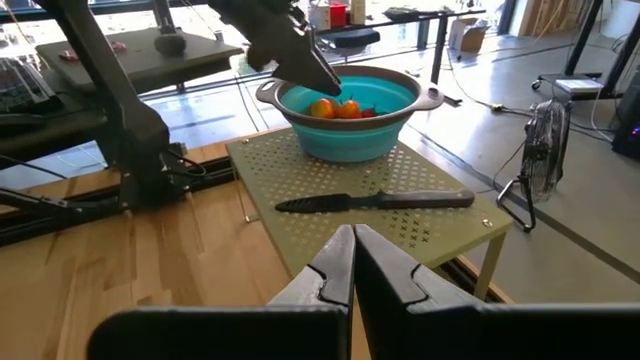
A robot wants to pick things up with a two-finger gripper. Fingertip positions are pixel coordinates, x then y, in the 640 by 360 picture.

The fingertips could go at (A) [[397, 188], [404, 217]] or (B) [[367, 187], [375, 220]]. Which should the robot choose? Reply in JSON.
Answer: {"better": "A", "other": "slips"}

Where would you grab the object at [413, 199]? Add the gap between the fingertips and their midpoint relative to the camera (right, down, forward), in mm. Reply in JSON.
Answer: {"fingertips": [[410, 185], [427, 220]], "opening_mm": 60, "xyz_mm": [101, 24, 356]}

